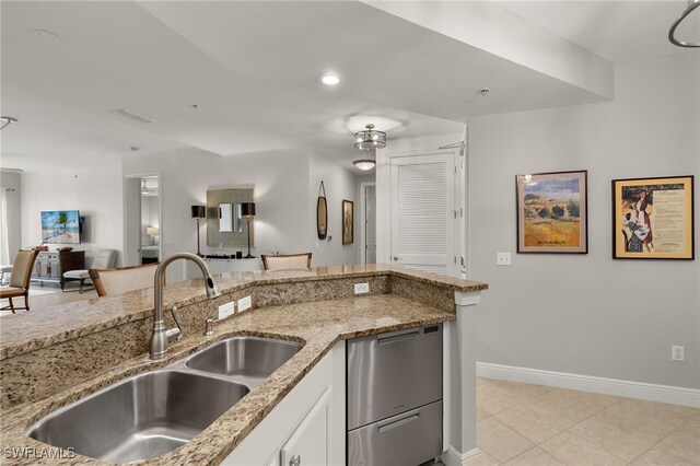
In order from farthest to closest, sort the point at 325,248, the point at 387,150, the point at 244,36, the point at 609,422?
the point at 325,248 > the point at 387,150 > the point at 609,422 > the point at 244,36

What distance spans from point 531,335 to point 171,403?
110 inches

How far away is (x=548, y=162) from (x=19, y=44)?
12.7 ft

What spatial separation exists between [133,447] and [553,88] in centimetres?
304

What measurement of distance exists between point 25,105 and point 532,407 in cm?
569

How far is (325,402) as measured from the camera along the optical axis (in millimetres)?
1378

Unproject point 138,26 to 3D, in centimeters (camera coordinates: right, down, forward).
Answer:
(-125, -122, 201)

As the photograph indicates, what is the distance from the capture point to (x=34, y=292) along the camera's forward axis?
7.05 meters

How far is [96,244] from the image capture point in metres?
7.52

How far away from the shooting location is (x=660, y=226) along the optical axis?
8.33ft

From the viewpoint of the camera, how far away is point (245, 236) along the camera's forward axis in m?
5.41

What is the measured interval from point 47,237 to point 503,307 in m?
9.58

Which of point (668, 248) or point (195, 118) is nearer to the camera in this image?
point (668, 248)

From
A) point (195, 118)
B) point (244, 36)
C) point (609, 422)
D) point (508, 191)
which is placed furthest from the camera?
point (195, 118)

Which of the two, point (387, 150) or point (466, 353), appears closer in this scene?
point (466, 353)

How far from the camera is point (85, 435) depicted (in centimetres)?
94

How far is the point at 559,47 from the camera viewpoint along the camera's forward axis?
2.32 meters

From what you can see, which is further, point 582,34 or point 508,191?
point 508,191

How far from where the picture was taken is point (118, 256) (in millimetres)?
7250

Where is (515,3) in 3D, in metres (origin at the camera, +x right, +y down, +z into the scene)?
(0.97, -1.34, 2.00)

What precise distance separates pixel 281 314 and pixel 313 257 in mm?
3383

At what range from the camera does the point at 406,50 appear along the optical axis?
1932 millimetres

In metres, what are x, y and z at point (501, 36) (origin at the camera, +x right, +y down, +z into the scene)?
(0.89, -1.16, 2.01)
